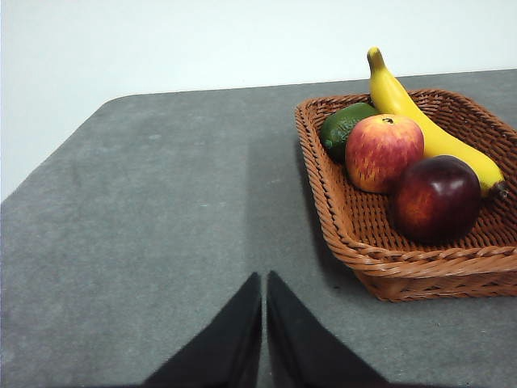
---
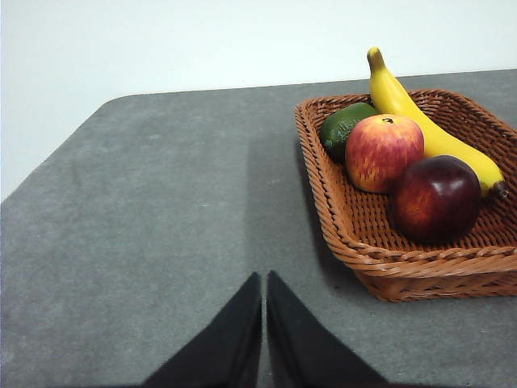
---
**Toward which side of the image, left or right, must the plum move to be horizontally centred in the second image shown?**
Left.

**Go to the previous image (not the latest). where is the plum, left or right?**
Right.

